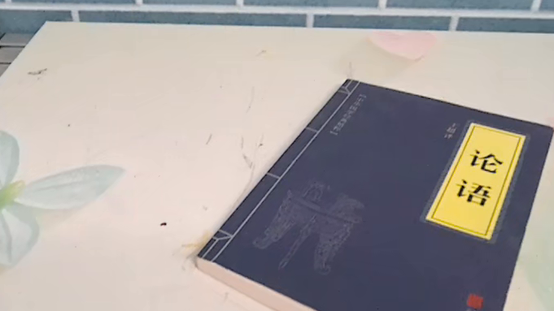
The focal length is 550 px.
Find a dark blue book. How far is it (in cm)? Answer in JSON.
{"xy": [375, 235], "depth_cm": 26.6}
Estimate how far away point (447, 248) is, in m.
0.258
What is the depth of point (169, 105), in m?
0.371
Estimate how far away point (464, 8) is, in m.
0.465
